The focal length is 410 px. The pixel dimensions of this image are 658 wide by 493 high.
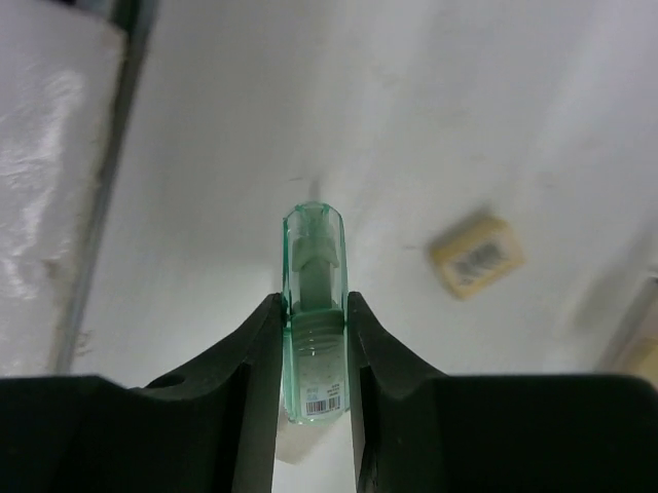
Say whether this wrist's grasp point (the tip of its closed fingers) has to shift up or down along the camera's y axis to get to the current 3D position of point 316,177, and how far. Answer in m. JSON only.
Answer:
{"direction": "up", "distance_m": 0.047}

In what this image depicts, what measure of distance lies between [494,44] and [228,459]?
156mm

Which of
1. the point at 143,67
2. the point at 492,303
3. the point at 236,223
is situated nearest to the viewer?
the point at 143,67

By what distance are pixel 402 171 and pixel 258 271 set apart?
70 millimetres

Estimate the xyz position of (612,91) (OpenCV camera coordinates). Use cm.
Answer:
(11.2, -6.3, 16.0)

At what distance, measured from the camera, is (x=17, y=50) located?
0.409ft

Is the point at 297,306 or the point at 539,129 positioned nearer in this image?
the point at 297,306

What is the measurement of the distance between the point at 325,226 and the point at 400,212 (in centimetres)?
4.4

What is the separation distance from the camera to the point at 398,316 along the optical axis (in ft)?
0.601

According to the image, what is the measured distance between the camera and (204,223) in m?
0.155

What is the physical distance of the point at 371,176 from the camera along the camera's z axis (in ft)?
0.517

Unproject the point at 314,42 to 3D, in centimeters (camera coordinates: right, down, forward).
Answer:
(-0.6, -7.1, 13.8)

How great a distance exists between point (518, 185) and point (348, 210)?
0.073 m

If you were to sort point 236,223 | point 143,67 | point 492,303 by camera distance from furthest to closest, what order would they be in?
point 492,303 → point 236,223 → point 143,67

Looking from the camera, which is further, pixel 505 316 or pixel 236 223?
pixel 505 316

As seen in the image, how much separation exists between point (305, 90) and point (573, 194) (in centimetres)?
12.2

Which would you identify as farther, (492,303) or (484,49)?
(492,303)

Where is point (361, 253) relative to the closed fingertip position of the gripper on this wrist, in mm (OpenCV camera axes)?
(18, -18, 20)

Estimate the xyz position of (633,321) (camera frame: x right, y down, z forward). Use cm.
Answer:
(14.9, 3.6, 19.7)

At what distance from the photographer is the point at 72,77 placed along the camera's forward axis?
129 millimetres

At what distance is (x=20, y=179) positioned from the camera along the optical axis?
0.453 feet

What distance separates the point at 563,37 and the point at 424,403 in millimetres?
165

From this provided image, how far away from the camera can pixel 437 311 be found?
0.608 feet

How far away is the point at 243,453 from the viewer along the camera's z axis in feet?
0.239

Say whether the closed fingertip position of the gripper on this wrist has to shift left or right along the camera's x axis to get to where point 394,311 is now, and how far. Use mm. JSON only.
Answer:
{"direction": "right", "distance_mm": 33}

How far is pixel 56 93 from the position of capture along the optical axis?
130 millimetres

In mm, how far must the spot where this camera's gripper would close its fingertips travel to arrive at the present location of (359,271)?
30
